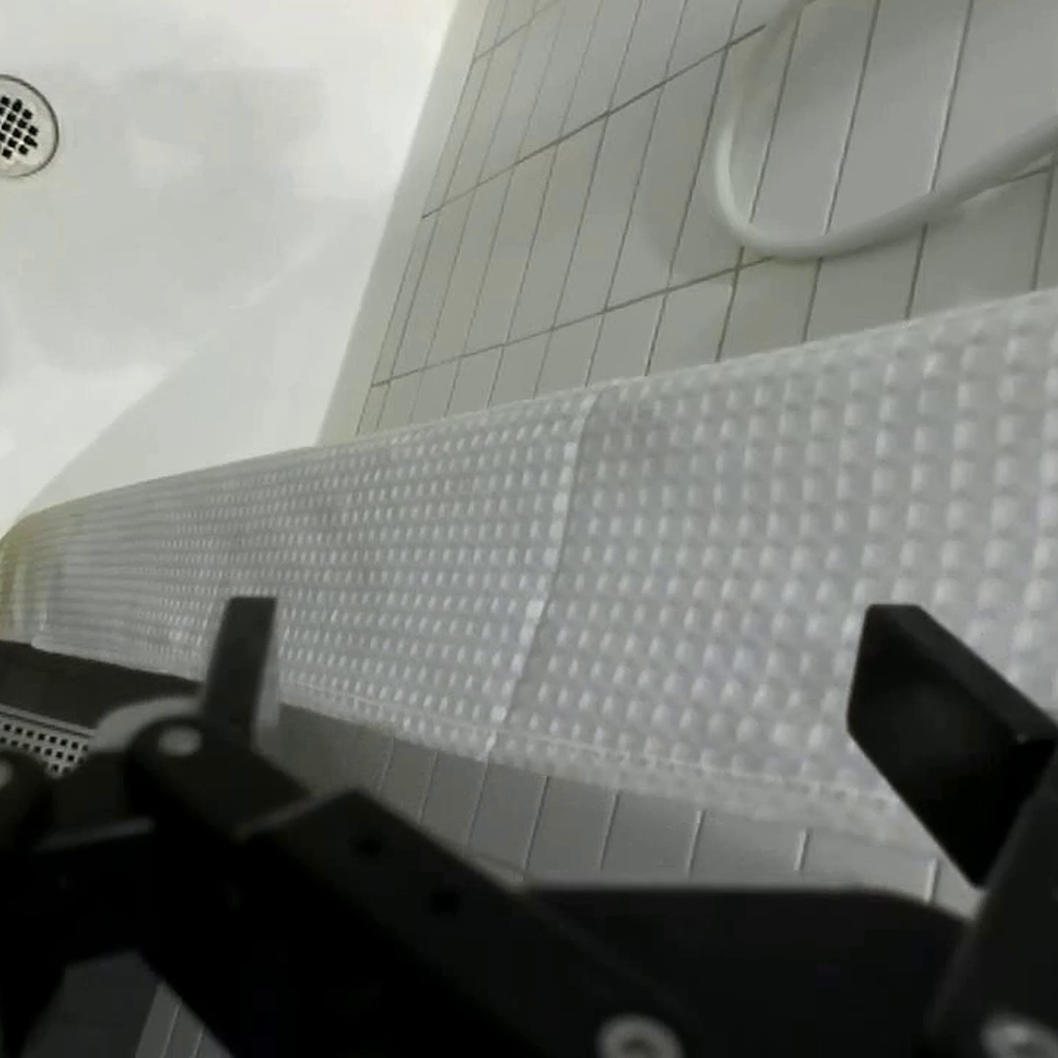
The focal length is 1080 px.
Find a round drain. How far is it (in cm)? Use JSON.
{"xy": [0, 112], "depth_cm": 125.5}
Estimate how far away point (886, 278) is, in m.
0.731
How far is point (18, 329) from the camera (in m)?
1.238
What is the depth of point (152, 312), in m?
1.317
